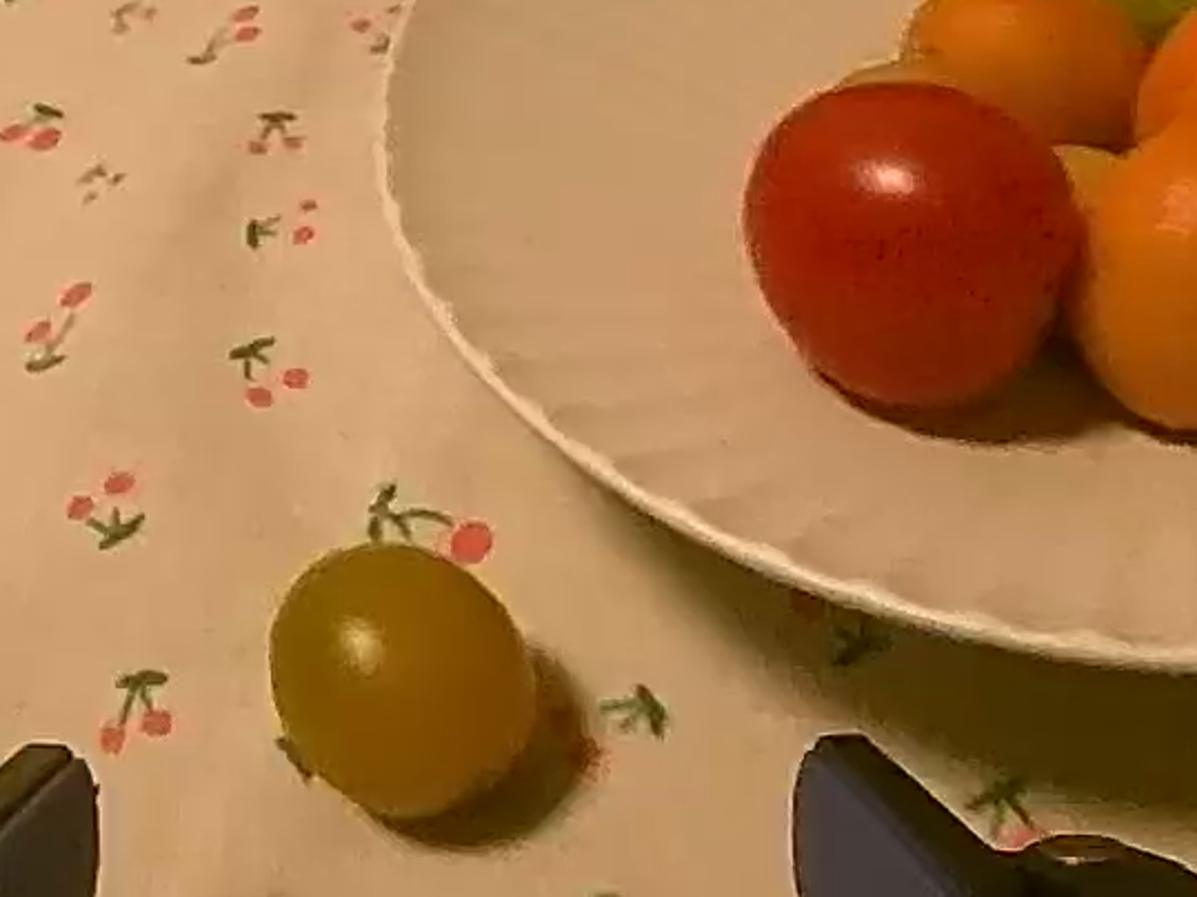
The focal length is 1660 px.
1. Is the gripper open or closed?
It is open.
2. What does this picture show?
A small yellow-green fruit sits on a cherry-patterned cloth between two dark gripper jaws, beside a pale plate holding red and orange fruits.
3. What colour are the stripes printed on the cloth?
No stripes; it has a cherry print.
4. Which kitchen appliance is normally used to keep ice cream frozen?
A freezer.
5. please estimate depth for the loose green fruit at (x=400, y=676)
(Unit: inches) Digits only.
7.0
